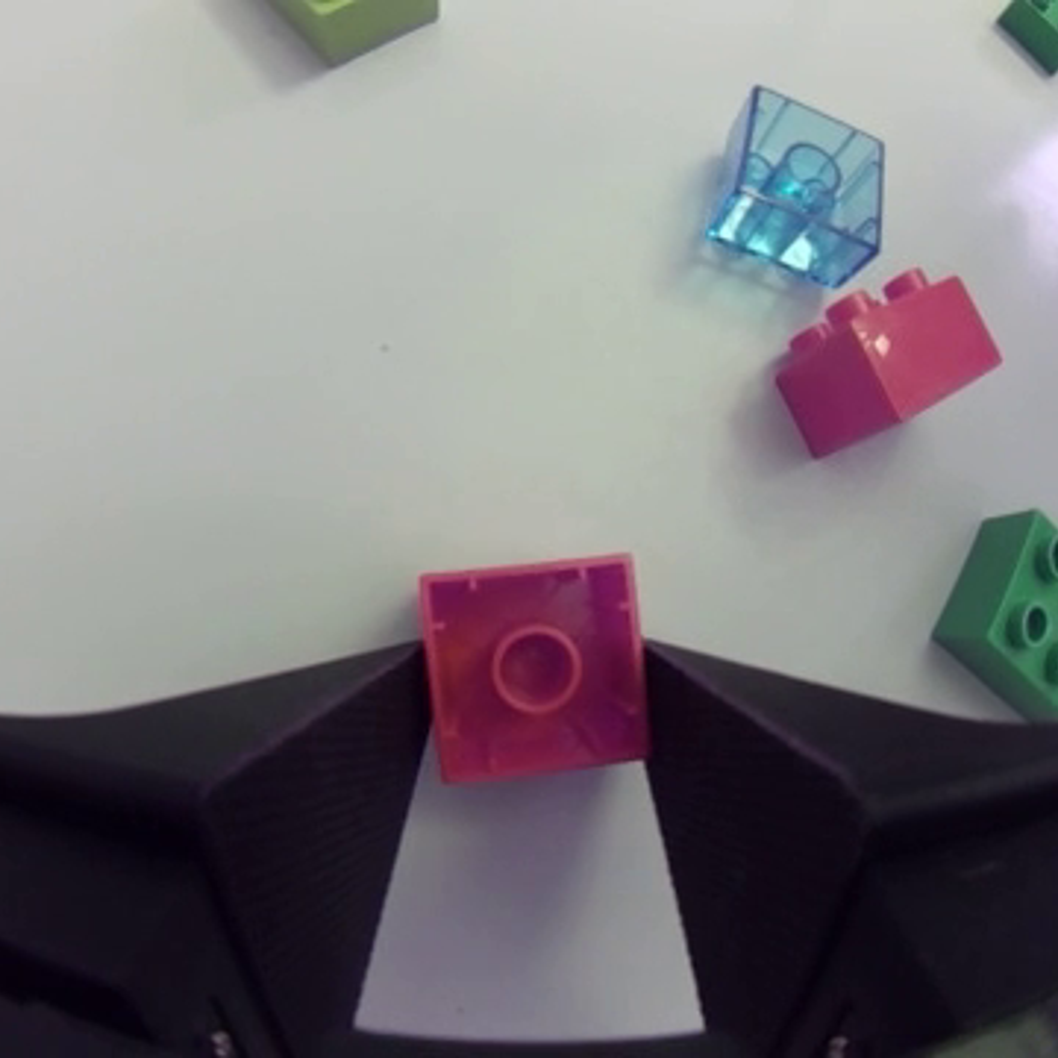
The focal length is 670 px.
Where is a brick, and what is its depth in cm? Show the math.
Pixel: (536, 668)
Endpoints: (524, 564), (546, 775)
Apparent span = sqrt((546 - 524)^2 + (775 - 564)^2) = 212 px
True span: about 3.2 cm
Distance = focal length * true span / apparent span = 670 * 3.2 / 212 = 10.1 cm
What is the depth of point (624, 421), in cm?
12.4
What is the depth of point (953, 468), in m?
0.128
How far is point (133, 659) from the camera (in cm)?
11.0
